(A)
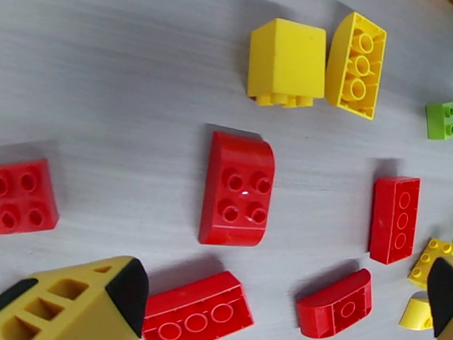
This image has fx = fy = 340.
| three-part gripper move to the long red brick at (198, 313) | left by 4 centimetres, down by 8 centimetres, forward by 3 centimetres |
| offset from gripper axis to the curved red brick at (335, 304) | right by 4 centimetres, down by 12 centimetres |
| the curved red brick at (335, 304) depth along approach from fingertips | 7 centimetres |
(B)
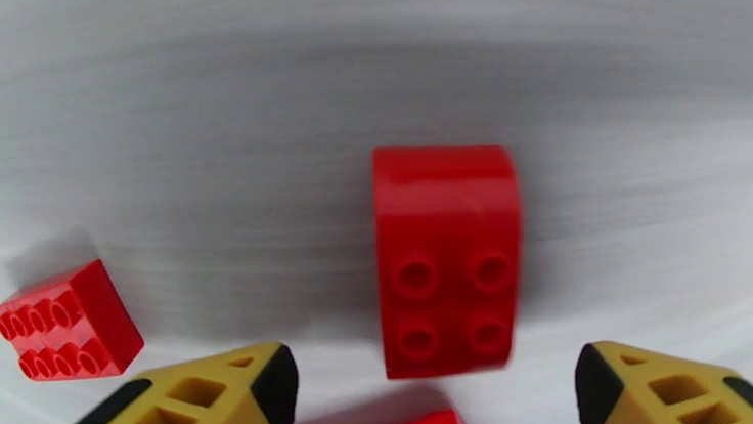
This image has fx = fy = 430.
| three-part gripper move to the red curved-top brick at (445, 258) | right by 0 centimetres, up by 3 centimetres, forward by 1 centimetre |
